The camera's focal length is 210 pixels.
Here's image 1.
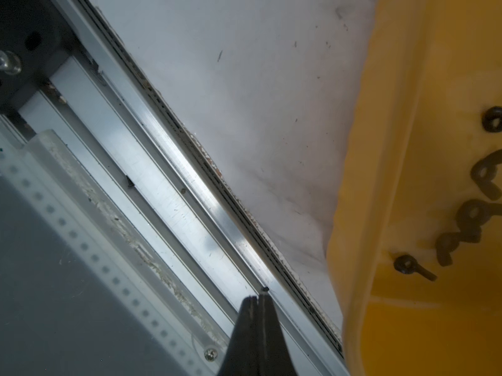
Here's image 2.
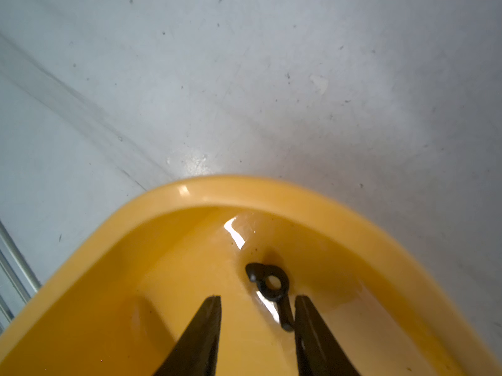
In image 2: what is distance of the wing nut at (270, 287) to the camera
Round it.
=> 0.11 m
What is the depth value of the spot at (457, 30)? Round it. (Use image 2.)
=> 0.08 m
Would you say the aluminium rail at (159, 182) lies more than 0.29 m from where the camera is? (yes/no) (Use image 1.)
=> no
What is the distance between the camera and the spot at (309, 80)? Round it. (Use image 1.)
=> 0.12 m
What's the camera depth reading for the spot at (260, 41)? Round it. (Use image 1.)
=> 0.12 m
